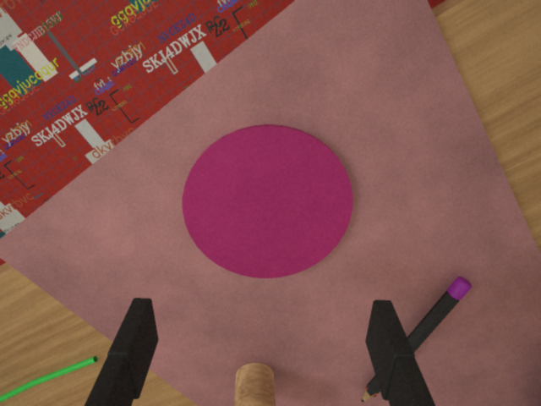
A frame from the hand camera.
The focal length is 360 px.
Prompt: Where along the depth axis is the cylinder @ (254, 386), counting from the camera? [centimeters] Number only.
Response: 25.5

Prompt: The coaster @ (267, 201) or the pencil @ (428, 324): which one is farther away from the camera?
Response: pencil

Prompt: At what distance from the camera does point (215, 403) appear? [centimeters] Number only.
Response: 29.4

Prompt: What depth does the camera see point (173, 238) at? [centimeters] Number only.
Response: 22.2

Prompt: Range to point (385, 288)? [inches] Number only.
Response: 9.7

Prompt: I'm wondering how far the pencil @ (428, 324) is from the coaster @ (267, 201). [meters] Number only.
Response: 0.148

